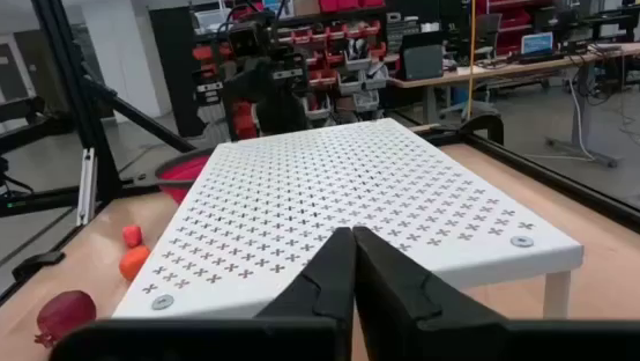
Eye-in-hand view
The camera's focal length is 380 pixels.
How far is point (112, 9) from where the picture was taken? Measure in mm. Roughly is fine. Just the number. 4410
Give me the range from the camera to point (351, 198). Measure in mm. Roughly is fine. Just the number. 251
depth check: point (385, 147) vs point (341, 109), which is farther point (341, 109)
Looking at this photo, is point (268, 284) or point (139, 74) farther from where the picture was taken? point (139, 74)
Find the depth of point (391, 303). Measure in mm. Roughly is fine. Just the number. 68
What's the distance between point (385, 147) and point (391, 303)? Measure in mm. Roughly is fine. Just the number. 284
